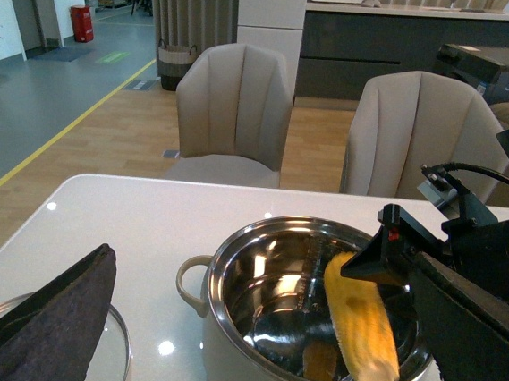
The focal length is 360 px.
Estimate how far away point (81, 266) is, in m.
0.087
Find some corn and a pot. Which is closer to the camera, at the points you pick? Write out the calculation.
Corn: pixel (363, 329), depth ≈ 30.7 cm
Pot: pixel (261, 305), depth ≈ 45.5 cm
Comparison: 30.7 < 45.5
Closer: corn
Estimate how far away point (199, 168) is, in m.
1.503
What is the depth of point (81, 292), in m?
0.080
